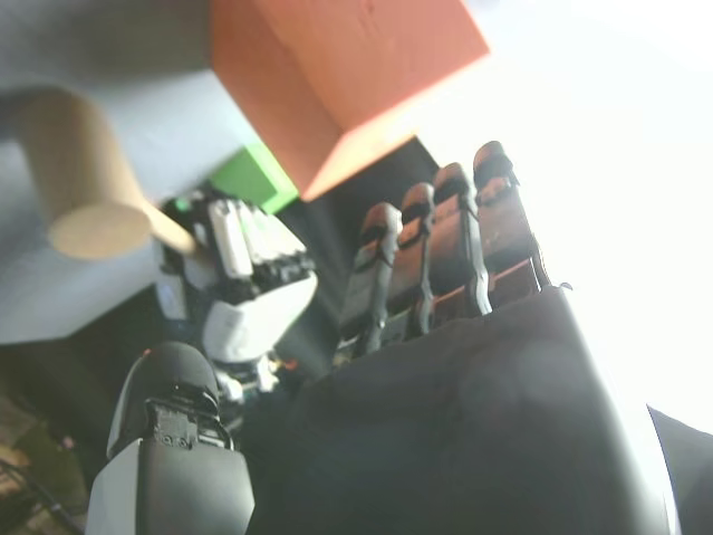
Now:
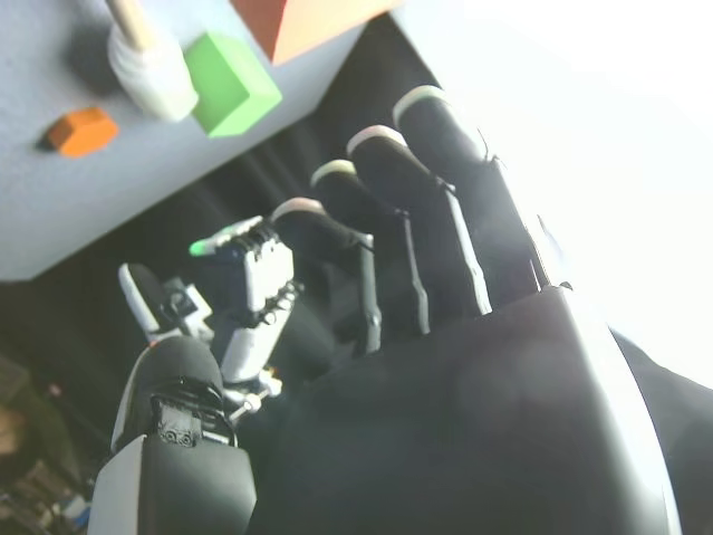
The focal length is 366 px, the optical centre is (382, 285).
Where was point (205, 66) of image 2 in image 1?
[242, 170]
